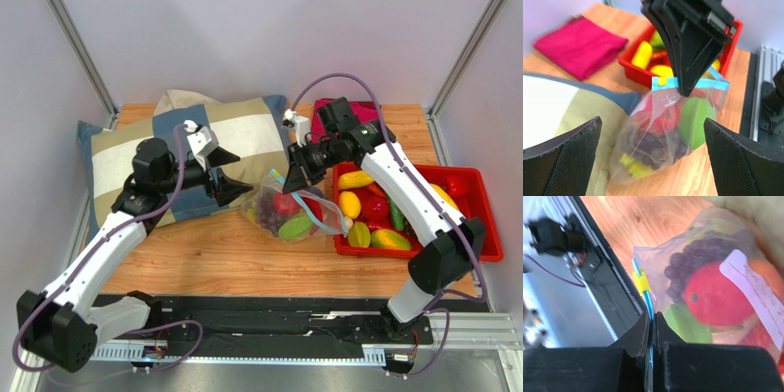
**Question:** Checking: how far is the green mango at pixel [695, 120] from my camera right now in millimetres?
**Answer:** I'd say 258 millimeters.

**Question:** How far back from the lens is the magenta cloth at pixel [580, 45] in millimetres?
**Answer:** The camera is 578 millimeters from the magenta cloth at pixel [580, 45].

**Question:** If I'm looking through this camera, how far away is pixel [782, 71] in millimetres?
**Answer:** Looks like 457 millimeters.

